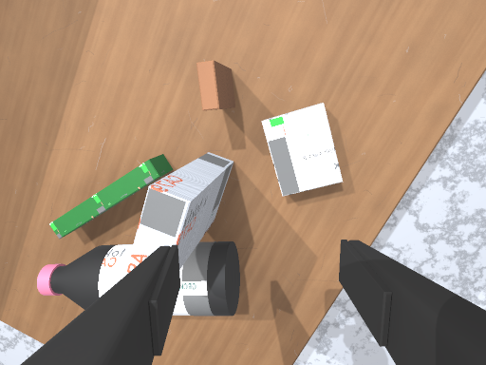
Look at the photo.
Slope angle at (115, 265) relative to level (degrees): 49
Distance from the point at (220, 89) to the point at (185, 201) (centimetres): 9.9
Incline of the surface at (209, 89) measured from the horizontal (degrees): 0
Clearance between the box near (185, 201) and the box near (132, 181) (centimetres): 2.8
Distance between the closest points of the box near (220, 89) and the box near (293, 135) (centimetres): 2.7
